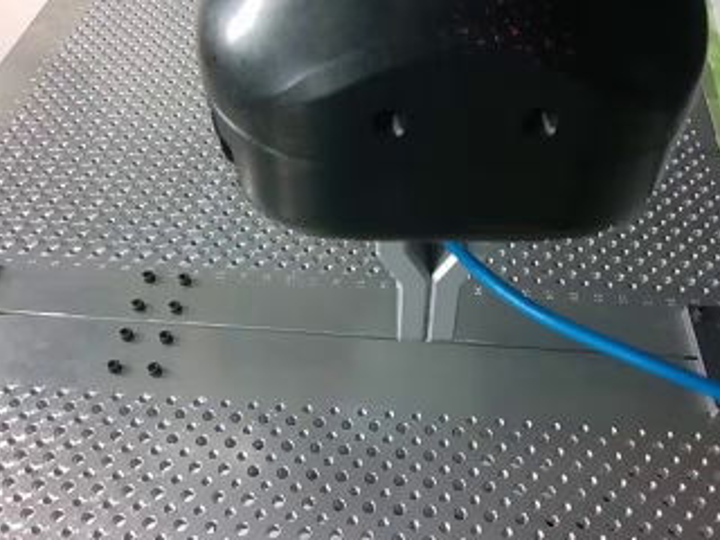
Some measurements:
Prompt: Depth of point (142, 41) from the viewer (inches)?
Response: 32.5

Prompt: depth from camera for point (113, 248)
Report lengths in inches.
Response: 23.7

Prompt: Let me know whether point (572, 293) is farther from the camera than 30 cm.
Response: Yes.

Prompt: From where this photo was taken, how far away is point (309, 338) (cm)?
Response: 53.8

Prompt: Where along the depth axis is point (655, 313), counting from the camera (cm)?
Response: 55.5

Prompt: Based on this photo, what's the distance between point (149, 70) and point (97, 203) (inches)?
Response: 8.6

